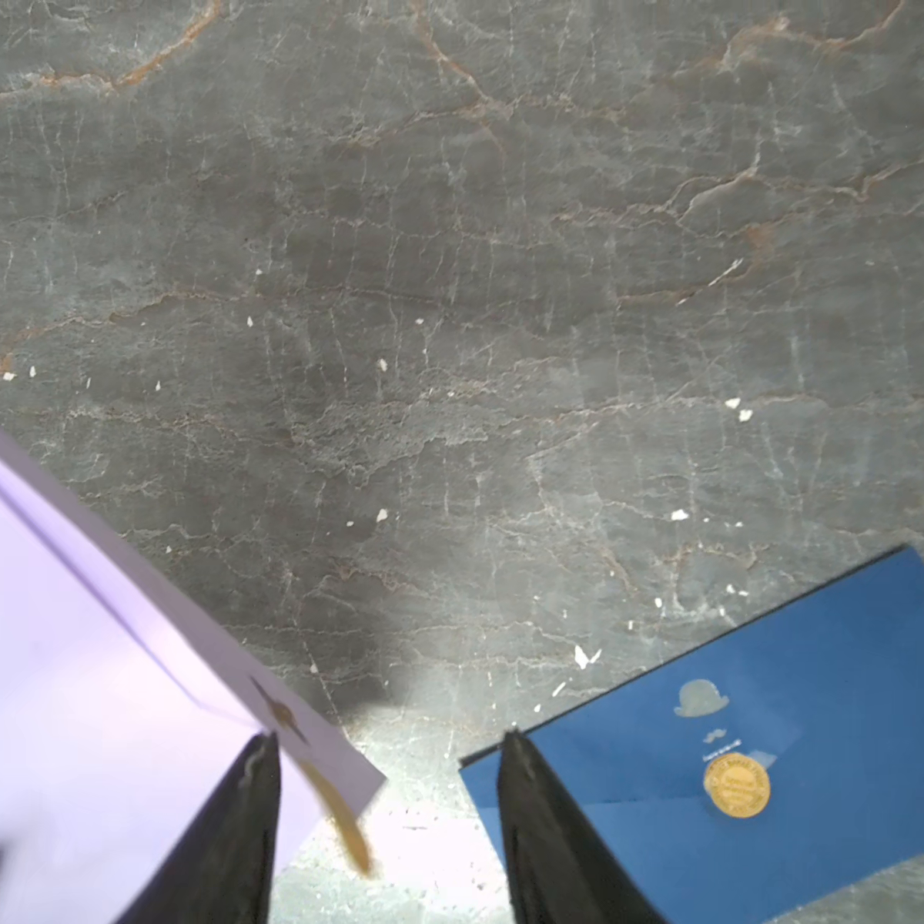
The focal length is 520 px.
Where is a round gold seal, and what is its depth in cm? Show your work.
Pixel: (737, 787)
Opposite edges: (713, 802), (764, 769)
Span in pixels = √((764 - 713)² + (802 - 769)²) = 61 px
Actual span ≈ 2.6 cm
Depth = focal length × actual span / span in pixels = 520 × 2.6 / 61 = 22.2 cm
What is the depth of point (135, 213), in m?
0.27
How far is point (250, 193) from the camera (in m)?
0.27
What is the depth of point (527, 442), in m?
0.25
